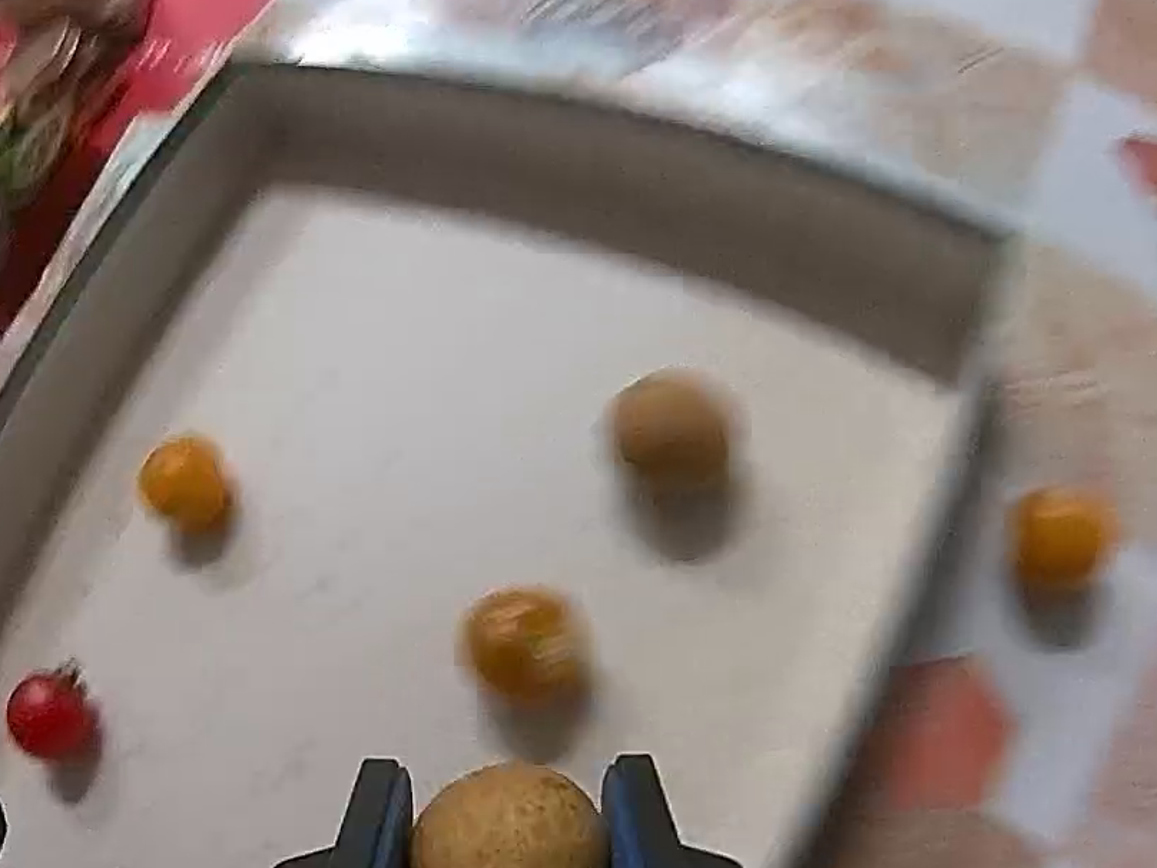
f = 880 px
[request] Suppose a coordinate system puts the tan speckled fruit at 510,852 at a higher x than the orange at 1060,523. Toward which image side, left or right, does x increase?
[reply] Left
[request] To move the tray at 398,290 closer to the middle of the picture, which way would it have to go, right or left?
[reply] Right
[request] Quick one: tapping the tan round fruit at 669,420 to move it farther from the orange at 1060,523. left or right side, as seen in the image?
[reply] Right
[request] Assuming identical actual sizes, which would cover more pixels: the tan round fruit at 669,420 or the tan speckled fruit at 510,852?
[reply] The tan speckled fruit
